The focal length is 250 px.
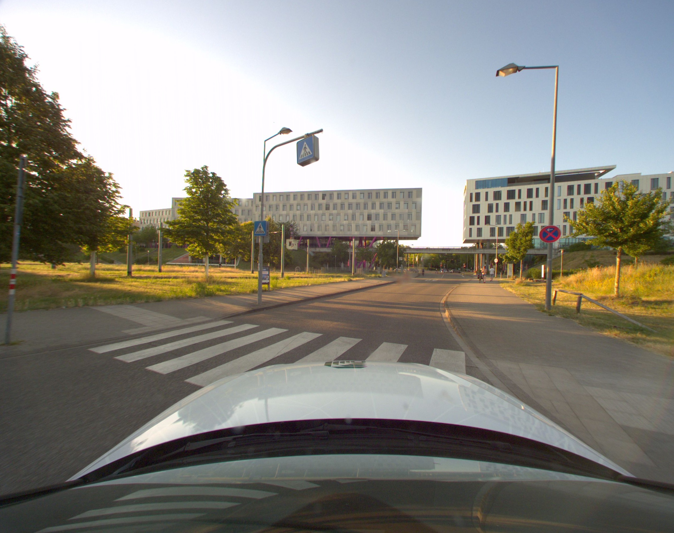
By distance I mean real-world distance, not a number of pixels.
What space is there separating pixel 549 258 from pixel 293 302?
2864 inches

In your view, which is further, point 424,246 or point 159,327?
point 424,246

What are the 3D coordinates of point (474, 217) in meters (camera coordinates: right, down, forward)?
(39.38, -14.00, 74.73)

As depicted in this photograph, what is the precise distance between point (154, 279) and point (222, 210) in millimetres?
8224

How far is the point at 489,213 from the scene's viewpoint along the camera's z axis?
73.1 m

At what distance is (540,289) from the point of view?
1676 cm

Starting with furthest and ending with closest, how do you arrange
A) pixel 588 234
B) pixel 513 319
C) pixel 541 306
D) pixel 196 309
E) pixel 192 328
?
pixel 588 234 > pixel 541 306 > pixel 196 309 > pixel 513 319 > pixel 192 328

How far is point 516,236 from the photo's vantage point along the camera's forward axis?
22.5 meters

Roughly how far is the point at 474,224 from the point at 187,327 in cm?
8174

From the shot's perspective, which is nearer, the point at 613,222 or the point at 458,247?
the point at 613,222

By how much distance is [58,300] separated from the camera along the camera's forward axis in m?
9.04

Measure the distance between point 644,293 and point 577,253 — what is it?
4886 centimetres

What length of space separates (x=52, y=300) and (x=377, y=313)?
11637mm

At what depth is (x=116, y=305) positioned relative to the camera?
8411 millimetres

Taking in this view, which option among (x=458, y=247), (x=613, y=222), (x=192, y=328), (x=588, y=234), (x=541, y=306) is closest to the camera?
(x=192, y=328)

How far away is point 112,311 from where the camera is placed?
7.68 m

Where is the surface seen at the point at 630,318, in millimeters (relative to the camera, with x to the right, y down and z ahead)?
(8572, 1573, 7477)

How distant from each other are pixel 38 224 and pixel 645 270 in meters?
34.0

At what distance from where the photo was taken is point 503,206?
71662 mm

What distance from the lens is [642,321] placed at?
687 cm

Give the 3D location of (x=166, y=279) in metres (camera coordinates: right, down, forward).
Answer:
(-14.44, 1.17, 20.82)

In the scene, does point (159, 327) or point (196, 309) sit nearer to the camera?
point (159, 327)

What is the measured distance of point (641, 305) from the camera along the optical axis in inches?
393
